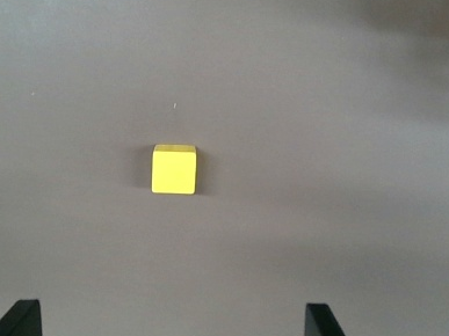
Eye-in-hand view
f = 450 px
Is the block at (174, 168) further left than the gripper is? yes
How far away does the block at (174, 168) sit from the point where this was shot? 51.6 centimeters
